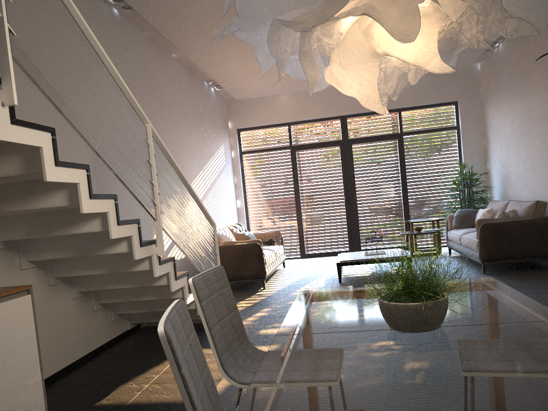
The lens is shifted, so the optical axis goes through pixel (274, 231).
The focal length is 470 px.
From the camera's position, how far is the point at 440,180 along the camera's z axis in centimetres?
972

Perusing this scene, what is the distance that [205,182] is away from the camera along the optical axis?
8100mm

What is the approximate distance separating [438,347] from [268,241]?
707 centimetres

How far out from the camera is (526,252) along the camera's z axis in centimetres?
623

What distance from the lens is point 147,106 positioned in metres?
5.95

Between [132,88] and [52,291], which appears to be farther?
[132,88]

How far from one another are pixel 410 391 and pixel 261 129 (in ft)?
31.0

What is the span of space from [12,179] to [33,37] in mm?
754

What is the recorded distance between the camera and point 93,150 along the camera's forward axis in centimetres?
275

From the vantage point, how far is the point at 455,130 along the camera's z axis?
9605mm

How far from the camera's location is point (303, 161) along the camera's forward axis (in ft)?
33.2

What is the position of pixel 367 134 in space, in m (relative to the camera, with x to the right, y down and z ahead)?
(1.96, -2.03, 9.87)

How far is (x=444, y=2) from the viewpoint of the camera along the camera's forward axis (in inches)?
55.4

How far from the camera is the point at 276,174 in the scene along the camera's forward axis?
403 inches

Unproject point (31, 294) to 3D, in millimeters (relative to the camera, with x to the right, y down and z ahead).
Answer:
(-1329, 343, 2601)

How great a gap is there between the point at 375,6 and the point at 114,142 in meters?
2.08

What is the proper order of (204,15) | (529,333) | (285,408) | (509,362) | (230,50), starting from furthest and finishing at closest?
(230,50) → (204,15) → (529,333) → (509,362) → (285,408)

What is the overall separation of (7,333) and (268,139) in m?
8.29

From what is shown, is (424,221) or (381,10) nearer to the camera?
(381,10)

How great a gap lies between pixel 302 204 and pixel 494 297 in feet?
27.1

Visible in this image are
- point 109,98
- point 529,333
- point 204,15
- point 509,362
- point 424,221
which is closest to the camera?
point 509,362

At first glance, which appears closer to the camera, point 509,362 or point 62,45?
point 509,362

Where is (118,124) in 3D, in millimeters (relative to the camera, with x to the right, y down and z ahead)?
(-1005, -689, 3063)
